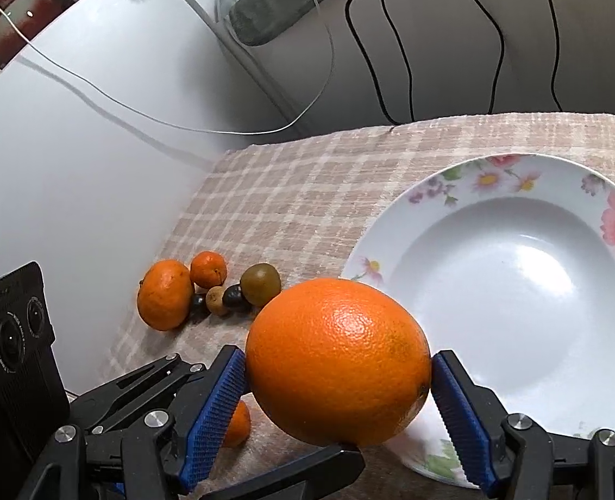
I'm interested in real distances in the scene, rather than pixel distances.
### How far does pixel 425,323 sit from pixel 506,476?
12.6 cm

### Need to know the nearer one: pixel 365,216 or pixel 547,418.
pixel 547,418

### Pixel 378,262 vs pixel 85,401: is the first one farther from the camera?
yes

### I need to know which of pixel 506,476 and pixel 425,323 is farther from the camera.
pixel 425,323

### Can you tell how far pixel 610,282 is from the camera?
11.2 cm

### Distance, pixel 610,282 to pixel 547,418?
7.4 cm

